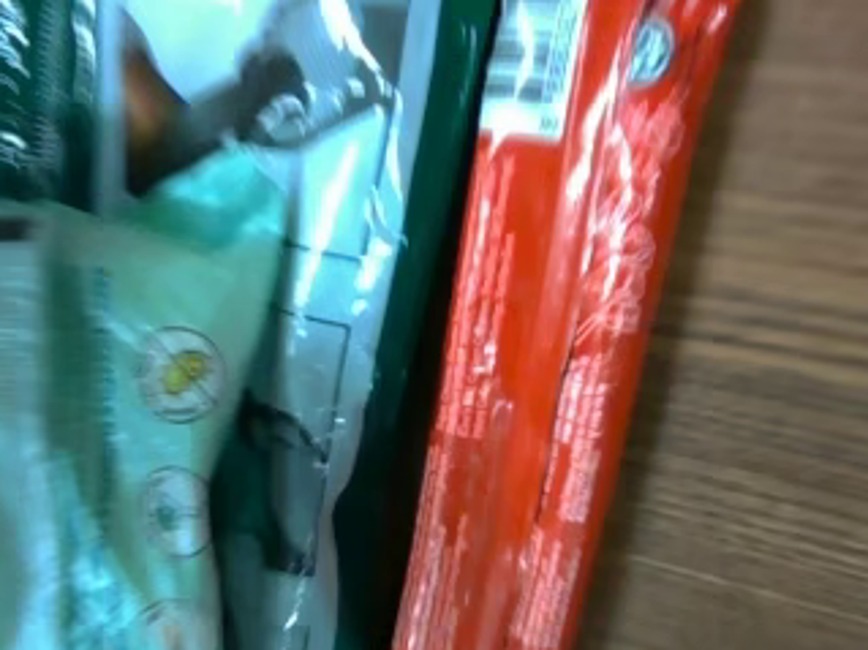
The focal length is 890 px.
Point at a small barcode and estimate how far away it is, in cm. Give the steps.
Pixel: (521, 42)
Edges: (503, 21), (578, 36)
Span in the image = √((578 − 503)² + (36 − 21)²) = 76 px
Actual span ≈ 1.1 cm
Distance = focal length × actual span / span in the image = 890 × 1.1 / 76 = 12.9 cm
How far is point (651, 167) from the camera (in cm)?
11.5
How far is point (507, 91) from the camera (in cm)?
12.0
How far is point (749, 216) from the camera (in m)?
0.120
